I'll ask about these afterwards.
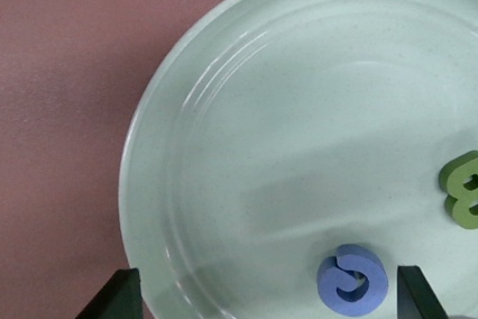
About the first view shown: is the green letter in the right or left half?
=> right
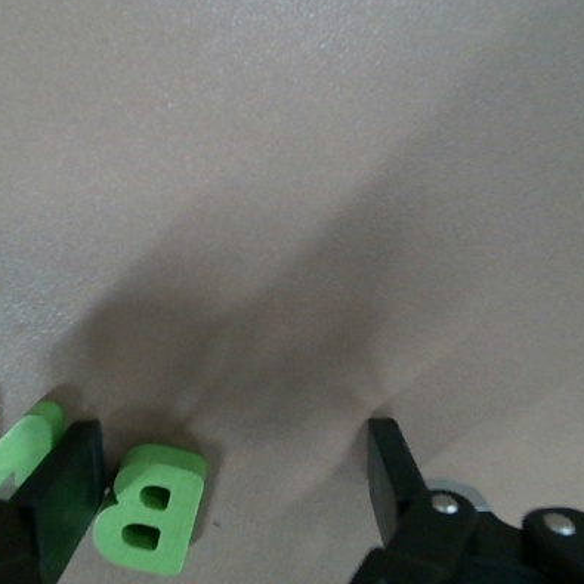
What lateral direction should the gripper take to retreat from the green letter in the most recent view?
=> right
